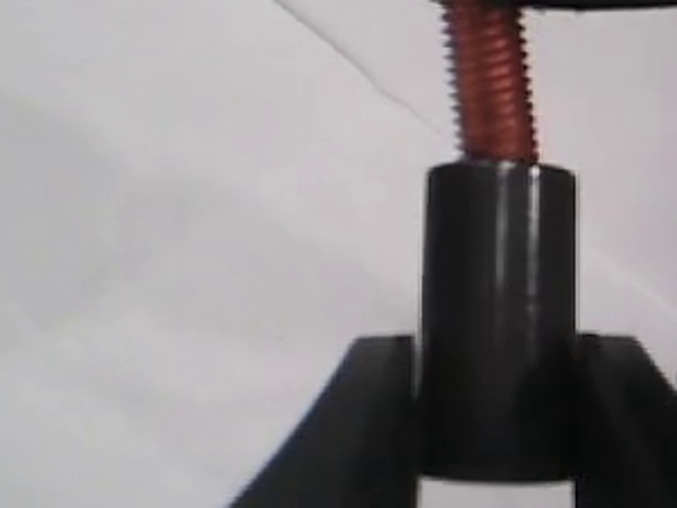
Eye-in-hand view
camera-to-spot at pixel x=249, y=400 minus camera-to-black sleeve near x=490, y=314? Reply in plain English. by 41.1 centimeters
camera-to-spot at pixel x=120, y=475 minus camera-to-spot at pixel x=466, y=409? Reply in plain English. by 35.3 centimeters
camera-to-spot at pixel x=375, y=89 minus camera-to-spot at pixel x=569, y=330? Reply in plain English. by 67.0 centimeters
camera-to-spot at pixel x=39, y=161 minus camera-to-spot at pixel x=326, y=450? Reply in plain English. by 47.6 centimeters
